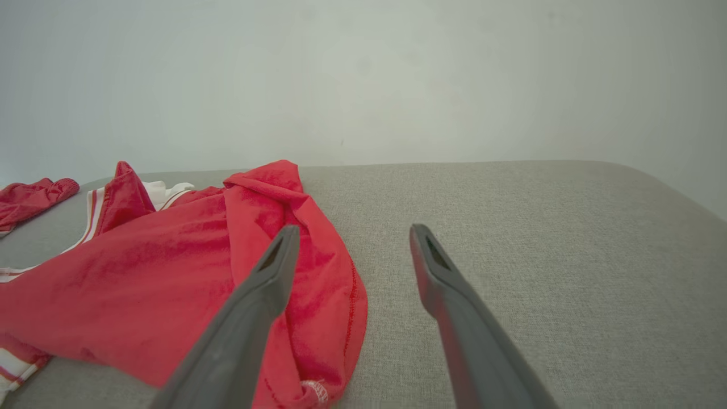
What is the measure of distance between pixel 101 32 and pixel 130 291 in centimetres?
66.9

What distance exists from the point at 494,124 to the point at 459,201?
0.312 m

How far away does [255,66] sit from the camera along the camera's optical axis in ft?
1.820

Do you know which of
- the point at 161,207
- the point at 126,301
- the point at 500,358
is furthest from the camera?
the point at 161,207

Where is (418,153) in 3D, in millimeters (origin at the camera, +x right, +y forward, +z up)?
(113, 600, 158)

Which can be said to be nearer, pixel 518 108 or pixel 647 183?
pixel 647 183

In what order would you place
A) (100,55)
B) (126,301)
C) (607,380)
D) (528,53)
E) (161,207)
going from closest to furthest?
(607,380)
(126,301)
(161,207)
(528,53)
(100,55)

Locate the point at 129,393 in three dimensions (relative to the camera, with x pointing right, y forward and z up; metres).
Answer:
(-0.162, 0.182, -0.115)

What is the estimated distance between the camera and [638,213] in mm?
292

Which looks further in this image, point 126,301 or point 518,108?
point 518,108

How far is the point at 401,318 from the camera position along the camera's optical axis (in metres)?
0.207

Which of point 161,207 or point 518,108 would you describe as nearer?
point 161,207

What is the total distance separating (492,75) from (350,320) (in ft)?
1.704

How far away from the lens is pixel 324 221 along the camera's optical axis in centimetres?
27.4

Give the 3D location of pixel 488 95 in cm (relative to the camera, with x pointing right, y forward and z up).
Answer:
(23.1, 52.2, 24.8)

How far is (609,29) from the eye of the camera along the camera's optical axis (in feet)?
1.441

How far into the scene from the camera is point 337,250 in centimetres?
23.9

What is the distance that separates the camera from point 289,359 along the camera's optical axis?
16.9cm

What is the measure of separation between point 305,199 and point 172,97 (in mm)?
545

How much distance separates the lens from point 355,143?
23.91 inches

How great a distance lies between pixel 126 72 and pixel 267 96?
1.096ft

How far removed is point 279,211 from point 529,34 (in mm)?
511

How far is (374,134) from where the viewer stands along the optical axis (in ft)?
1.943
